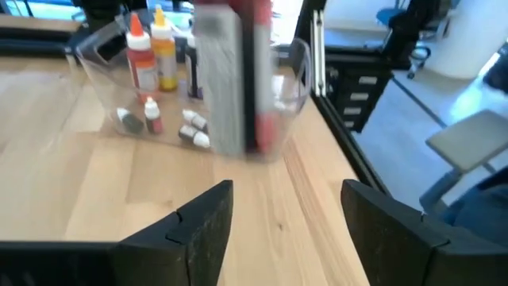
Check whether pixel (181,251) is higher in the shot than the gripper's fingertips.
no
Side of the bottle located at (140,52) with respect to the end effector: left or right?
left
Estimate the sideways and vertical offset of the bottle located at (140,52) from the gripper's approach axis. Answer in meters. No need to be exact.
left 0.17 meters / up 0.06 meters
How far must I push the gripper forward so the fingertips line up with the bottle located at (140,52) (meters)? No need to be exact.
around 0.27 meters
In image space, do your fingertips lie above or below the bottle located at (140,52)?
below
